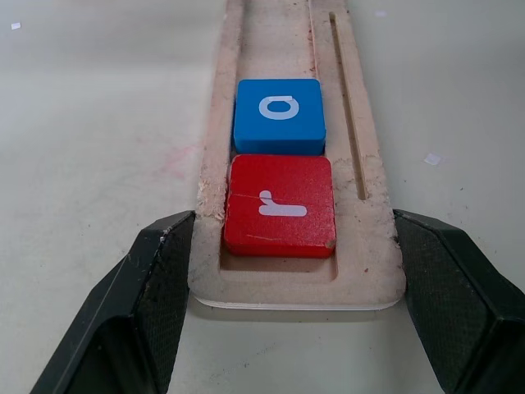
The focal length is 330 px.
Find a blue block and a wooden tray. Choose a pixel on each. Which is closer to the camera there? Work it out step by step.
Blue block: at (280, 118), depth ≈ 11.1 cm
Wooden tray: at (274, 38), depth ≈ 15.0 cm
Depths: 11.1 < 15.0
Answer: blue block
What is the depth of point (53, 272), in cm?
9.6
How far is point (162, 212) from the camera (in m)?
0.106
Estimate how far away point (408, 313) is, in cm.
8.7
